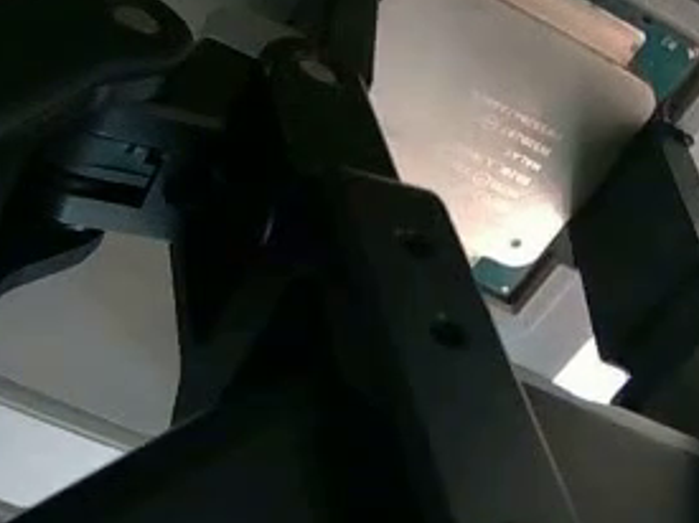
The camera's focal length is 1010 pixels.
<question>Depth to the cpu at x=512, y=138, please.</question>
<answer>14 centimetres.</answer>
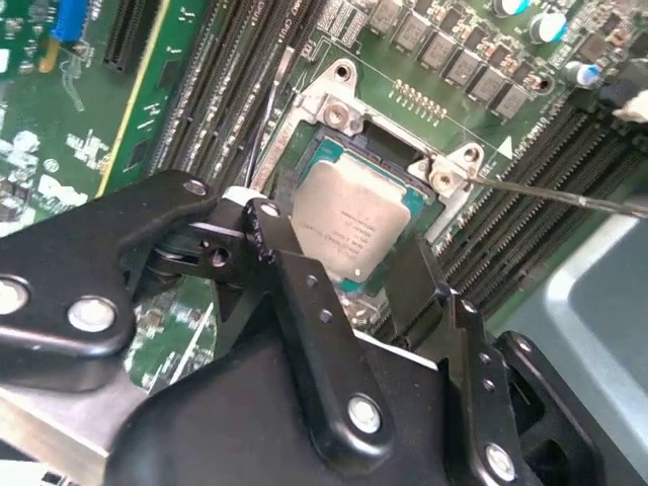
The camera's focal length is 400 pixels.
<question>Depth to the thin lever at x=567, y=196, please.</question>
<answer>11 centimetres.</answer>
